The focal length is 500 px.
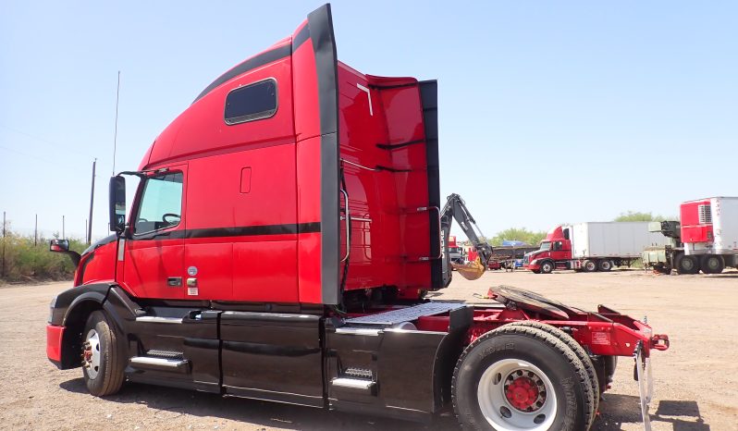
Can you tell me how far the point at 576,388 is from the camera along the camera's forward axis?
146 inches

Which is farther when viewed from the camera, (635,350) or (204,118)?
(204,118)

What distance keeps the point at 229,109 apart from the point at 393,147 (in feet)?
6.33

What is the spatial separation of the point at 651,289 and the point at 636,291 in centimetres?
168

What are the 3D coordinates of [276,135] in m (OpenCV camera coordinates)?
(-0.94, -0.82, 5.14)

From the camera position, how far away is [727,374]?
643cm

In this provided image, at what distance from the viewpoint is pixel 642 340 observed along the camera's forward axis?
4.02 m

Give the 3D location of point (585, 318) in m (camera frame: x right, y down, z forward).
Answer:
(1.98, 0.94, 4.58)

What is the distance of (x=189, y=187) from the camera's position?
18.9ft

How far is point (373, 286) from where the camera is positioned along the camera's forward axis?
550cm

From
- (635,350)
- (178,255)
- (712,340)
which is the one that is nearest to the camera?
(635,350)

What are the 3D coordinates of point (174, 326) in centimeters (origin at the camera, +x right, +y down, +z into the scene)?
(-216, 124, 555)

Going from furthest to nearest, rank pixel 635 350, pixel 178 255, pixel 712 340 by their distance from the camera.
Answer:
1. pixel 712 340
2. pixel 178 255
3. pixel 635 350

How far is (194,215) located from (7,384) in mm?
3824

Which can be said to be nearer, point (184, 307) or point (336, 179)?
point (336, 179)

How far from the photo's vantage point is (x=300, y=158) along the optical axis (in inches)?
194

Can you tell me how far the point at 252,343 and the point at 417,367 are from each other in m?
1.79

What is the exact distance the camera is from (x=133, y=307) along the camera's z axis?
598 cm

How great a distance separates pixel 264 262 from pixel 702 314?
11689 mm

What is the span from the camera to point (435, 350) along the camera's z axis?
13.5ft

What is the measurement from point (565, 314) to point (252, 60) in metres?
4.16

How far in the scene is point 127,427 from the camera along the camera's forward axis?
4.96 meters

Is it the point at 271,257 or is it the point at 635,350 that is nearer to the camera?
the point at 635,350
